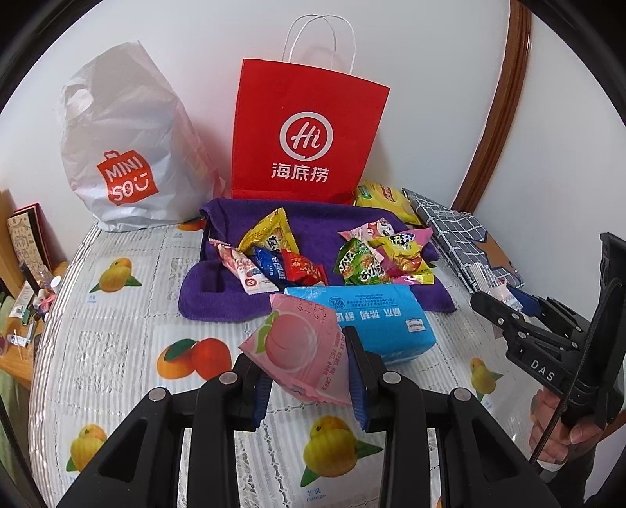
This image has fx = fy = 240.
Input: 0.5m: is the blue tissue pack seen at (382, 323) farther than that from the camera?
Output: No.
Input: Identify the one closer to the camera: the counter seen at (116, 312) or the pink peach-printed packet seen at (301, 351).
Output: The pink peach-printed packet.
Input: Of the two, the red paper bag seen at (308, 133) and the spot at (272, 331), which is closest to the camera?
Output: The spot at (272, 331).
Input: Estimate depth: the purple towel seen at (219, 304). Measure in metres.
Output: Around 0.237m.
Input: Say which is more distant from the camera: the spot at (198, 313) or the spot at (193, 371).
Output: The spot at (198, 313).
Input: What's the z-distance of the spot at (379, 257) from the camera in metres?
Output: Around 0.318m.
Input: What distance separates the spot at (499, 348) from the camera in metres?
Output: Around 0.298m.
